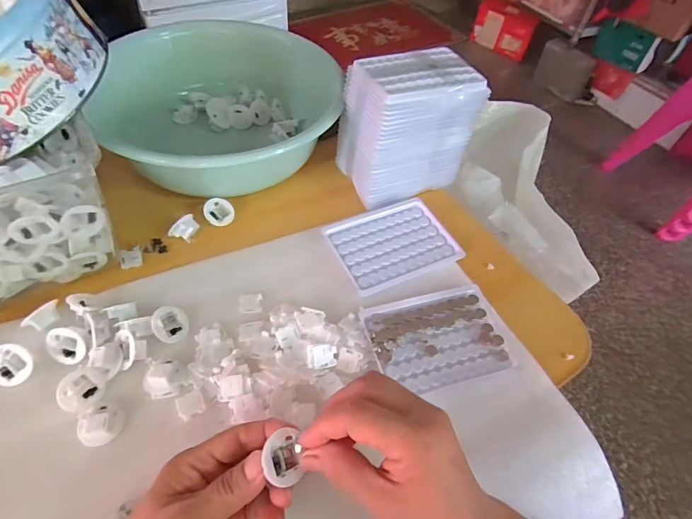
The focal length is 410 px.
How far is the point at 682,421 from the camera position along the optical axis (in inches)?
44.00

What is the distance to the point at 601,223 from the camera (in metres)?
1.50

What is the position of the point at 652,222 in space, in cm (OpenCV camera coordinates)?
(121.5, -14.7, 162.7)

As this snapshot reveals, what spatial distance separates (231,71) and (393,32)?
2.25m

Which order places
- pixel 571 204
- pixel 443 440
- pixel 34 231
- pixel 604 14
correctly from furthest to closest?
pixel 604 14 > pixel 571 204 > pixel 34 231 > pixel 443 440

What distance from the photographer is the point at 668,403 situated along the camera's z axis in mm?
1146

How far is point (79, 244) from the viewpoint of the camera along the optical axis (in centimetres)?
36.4

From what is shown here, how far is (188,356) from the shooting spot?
0.35 metres

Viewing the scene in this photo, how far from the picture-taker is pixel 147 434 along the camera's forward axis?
31.6 cm

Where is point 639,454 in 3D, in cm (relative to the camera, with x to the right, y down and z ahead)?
(74.5, 49.4, 103.8)

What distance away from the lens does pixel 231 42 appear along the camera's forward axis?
0.56 meters

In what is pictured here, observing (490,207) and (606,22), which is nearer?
(490,207)

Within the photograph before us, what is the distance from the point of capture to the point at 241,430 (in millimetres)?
274

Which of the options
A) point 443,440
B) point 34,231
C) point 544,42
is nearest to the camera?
point 443,440

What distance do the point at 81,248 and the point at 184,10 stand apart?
164.7cm

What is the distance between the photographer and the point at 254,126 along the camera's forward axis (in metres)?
0.58

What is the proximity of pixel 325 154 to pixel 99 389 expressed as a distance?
0.37 metres

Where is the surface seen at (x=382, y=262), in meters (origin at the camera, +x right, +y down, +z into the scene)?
(0.038, 0.003, 0.430)

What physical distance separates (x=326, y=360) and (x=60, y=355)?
0.22 metres

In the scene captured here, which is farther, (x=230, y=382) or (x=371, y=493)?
(x=230, y=382)

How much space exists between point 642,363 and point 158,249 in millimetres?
1360

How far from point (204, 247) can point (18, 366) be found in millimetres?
189
